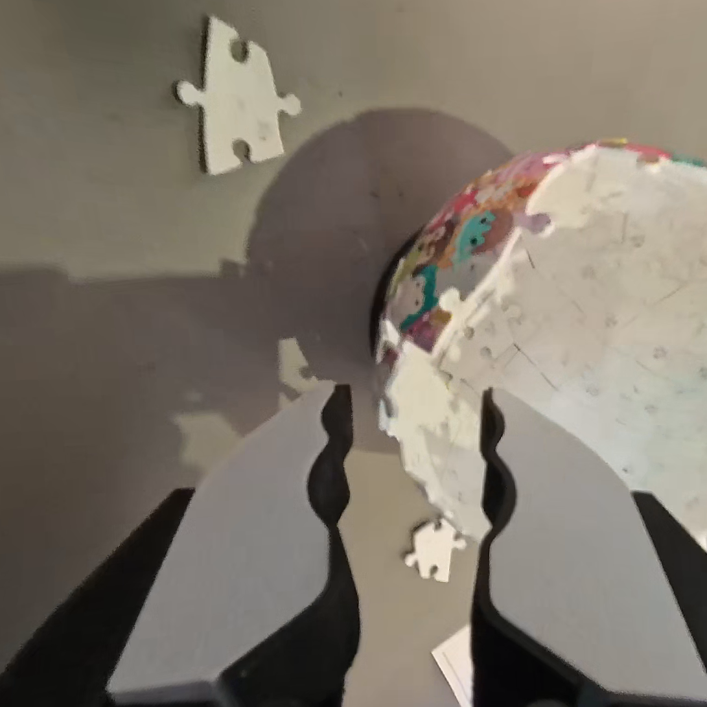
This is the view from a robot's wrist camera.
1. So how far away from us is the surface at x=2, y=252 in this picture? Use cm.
about 17.2 centimeters
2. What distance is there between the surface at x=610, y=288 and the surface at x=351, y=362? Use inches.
about 4.2 inches
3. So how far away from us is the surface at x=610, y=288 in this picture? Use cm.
about 19.9 centimeters
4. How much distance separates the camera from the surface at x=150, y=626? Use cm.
about 6.7 centimeters
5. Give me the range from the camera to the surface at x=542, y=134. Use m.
about 0.217 meters
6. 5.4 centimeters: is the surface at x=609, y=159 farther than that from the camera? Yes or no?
yes
